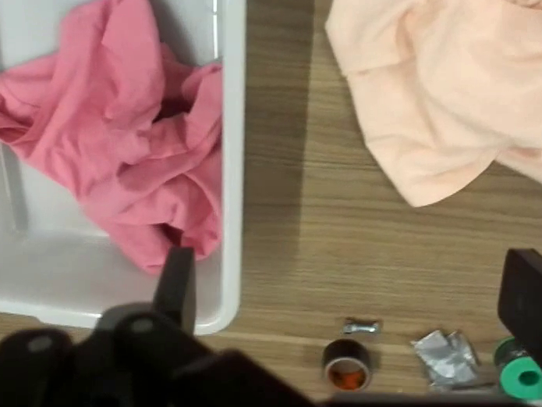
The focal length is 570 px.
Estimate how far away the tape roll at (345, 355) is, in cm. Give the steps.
Physical size ≈ 4.9 cm
Edges: (322, 365), (371, 365)
Size in pixels = 371 - 322 = 49 px
Distance = focal length * physical size / size in pixels = 570 * 4.9 / 49 = 57.0 cm
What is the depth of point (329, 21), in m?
0.448
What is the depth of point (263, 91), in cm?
49.1
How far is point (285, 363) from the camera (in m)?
0.620
